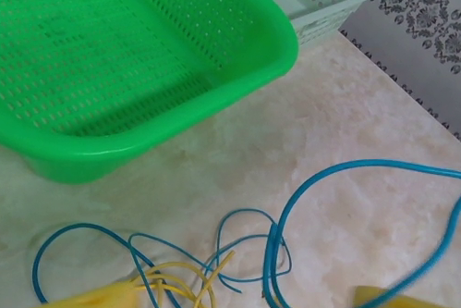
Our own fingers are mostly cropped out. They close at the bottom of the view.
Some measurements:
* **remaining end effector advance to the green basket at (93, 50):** 28.7 centimetres
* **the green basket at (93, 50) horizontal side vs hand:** left
